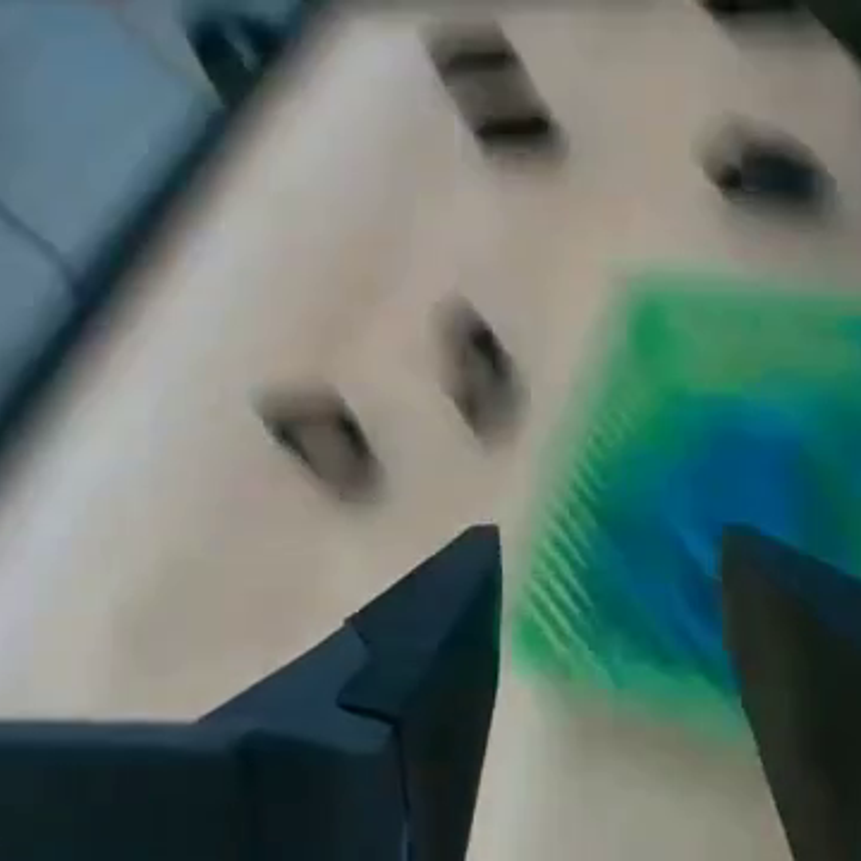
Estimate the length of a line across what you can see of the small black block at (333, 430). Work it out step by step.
True span ≈ 3.1 cm
Edges: (304, 460), (353, 411)
Span in pixels = √((353 − 304)² + (460 − 411)²) = 69 px
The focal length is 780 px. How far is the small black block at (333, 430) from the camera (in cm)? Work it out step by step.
Distance = focal length × true span ÷ span in pixels = 780 × 3.1 ÷ 69 = 35.0 cm
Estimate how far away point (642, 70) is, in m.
0.455
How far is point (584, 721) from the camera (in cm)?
26.5
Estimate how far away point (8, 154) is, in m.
2.111
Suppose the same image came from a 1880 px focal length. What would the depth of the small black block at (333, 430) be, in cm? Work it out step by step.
Distance = focal length × true span ÷ span in pixels = 1880 × 3.1 ÷ 69 = 84.5 cm
